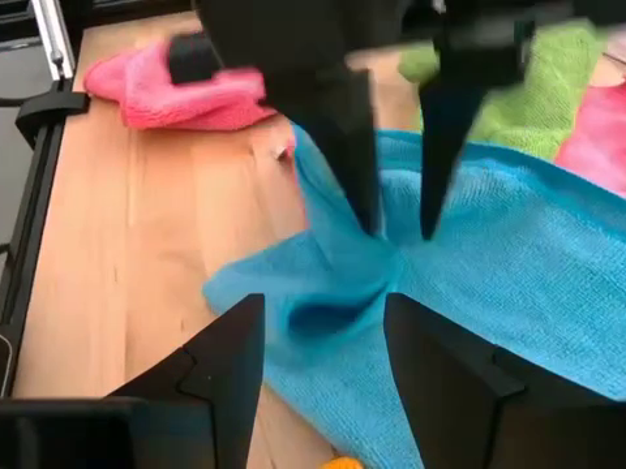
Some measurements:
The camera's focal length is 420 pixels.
**Could you estimate how far the sky-blue microfiber towel at x=556, y=261 is from the camera in centimetres? No need to be exact. Digits only.**
21

**Quick one: depth of the spot at x=180, y=427 in centimetres? No need to be exact. Digits only.**
5

**Need the camera-distance difference: the spot at x=17, y=91 minus the spot at x=176, y=343. Report lengths in centimetres. No need to be exact. Digits only.**
17

**The spot at x=492, y=180 or the spot at x=211, y=102: which one is nearer the camera?**
spot at x=492, y=180

**the spot at x=151, y=276 or the spot at x=295, y=115 nearer to camera**
spot at x=295, y=115

**Distance between the sky-blue microfiber towel at x=556, y=261 and the spot at x=211, y=102 please
Report lengths in centimetres. No need to be exact. Digits only.**
25

